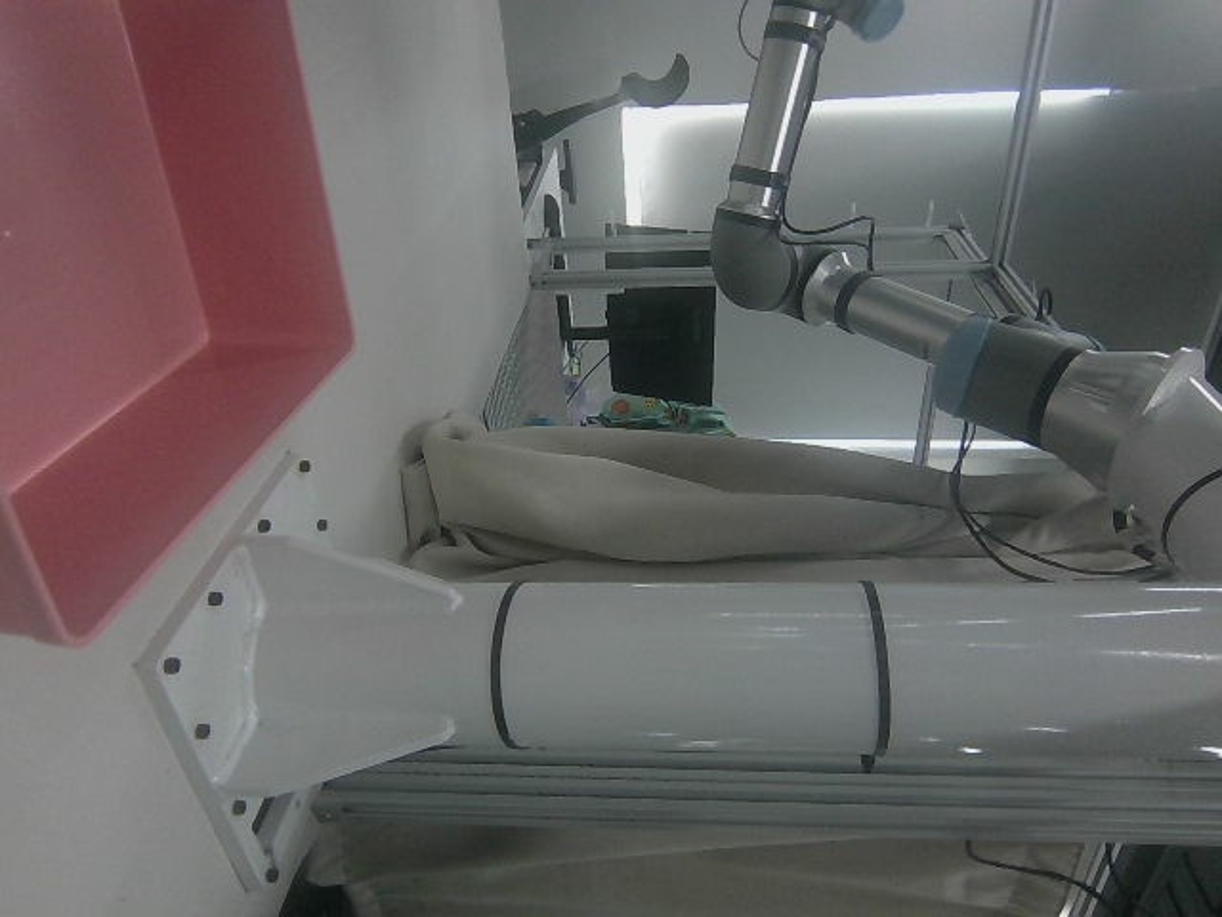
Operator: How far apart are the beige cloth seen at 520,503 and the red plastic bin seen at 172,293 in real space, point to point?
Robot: Approximately 0.473 m
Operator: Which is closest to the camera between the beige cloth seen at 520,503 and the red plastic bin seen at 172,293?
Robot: The red plastic bin
